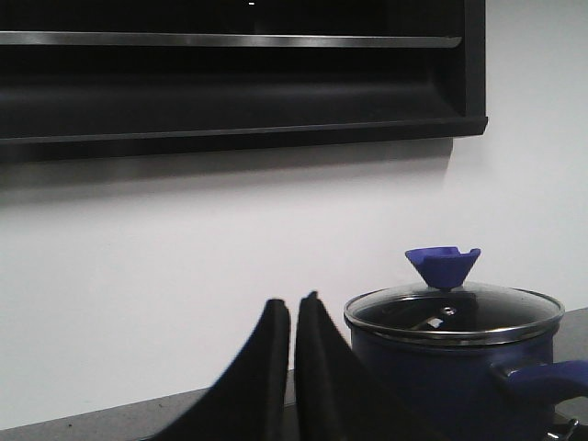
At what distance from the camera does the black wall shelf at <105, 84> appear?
The depth is 19.8 in.

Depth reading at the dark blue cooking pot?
It's 11.8 in away.

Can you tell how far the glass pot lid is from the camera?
Approximately 13.5 in.

